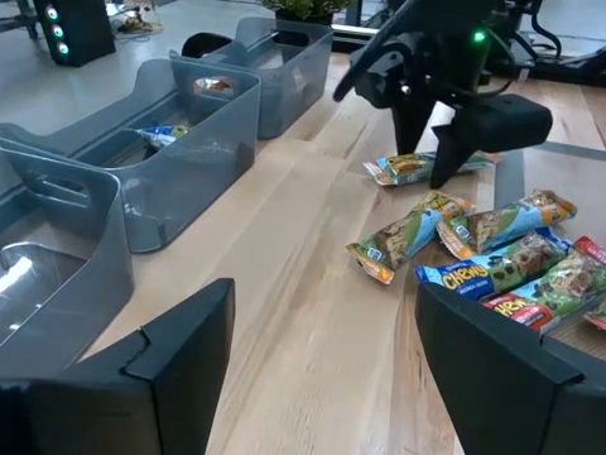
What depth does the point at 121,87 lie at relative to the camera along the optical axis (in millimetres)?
2501

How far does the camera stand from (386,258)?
0.29 metres

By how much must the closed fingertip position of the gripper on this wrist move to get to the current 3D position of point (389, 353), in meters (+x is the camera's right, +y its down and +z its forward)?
(0.044, 0.057, 0.142)

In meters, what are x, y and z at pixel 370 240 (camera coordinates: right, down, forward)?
(0.050, 0.010, 0.307)

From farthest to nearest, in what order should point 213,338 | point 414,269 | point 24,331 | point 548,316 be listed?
point 414,269 > point 548,316 > point 24,331 > point 213,338

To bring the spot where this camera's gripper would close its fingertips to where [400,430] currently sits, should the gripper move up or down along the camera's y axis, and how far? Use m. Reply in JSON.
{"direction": "down", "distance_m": 0.087}

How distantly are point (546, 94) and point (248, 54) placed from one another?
431 millimetres

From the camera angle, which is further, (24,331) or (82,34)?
(82,34)

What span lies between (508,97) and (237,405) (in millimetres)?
286

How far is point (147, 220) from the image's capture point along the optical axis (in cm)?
29.4

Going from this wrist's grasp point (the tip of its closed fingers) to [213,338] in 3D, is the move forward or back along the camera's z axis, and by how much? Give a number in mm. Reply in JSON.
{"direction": "back", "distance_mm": 24}

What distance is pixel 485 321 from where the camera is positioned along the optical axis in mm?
80

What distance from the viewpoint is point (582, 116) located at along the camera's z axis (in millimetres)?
533

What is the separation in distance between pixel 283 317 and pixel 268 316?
0.033 ft

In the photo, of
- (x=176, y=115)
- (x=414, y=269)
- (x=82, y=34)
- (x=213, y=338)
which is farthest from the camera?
(x=82, y=34)

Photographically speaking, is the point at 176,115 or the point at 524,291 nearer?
the point at 524,291

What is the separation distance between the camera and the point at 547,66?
635 millimetres

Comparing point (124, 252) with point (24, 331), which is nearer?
point (24, 331)

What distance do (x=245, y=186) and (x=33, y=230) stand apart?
0.587 ft

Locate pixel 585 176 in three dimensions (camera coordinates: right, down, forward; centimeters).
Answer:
(28.7, -5.2, 41.7)

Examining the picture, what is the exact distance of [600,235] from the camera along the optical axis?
343mm

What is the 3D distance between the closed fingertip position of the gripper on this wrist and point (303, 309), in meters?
0.17

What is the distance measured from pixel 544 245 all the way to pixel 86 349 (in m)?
0.33

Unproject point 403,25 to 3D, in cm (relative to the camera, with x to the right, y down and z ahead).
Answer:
(7.4, -14.9, 30.3)

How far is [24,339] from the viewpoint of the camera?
0.666ft

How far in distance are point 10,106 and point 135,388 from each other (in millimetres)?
2865

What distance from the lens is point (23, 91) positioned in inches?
96.66
